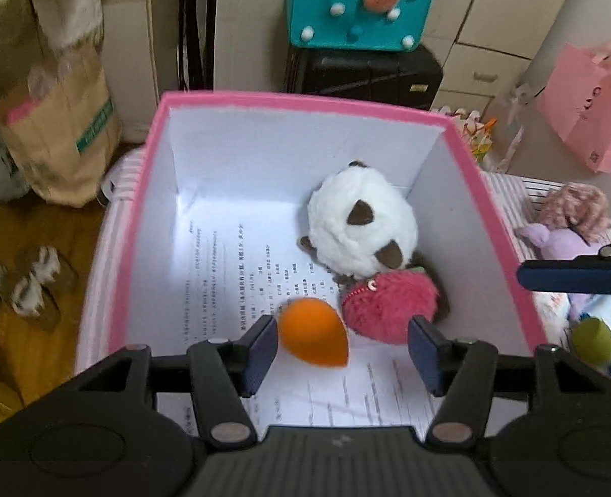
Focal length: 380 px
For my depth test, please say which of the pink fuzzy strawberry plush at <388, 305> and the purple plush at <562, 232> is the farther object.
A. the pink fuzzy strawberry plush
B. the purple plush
B
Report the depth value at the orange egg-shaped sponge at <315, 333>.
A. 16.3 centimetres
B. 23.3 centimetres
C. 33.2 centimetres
B
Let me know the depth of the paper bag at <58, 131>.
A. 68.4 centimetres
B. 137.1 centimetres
A
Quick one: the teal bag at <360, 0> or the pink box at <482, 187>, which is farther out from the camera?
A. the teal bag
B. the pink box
A
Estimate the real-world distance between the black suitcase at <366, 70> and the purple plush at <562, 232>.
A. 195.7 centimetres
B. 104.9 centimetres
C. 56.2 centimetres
C
